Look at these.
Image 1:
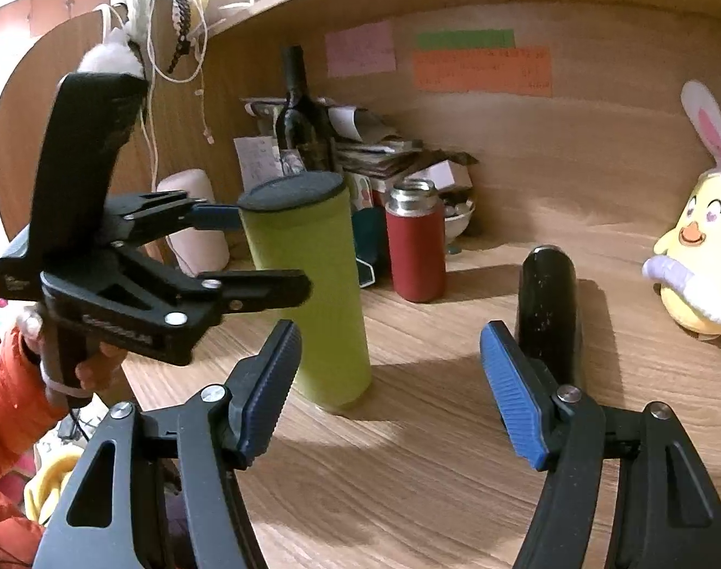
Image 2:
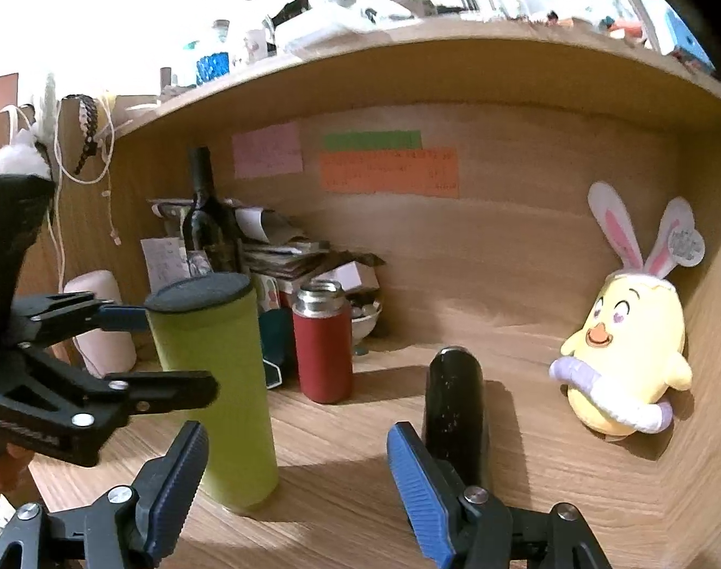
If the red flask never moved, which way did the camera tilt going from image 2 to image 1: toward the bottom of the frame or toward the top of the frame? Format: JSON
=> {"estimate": "toward the bottom of the frame"}
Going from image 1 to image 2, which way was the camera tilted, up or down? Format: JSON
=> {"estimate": "up"}
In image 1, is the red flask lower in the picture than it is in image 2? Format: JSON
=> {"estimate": "no"}
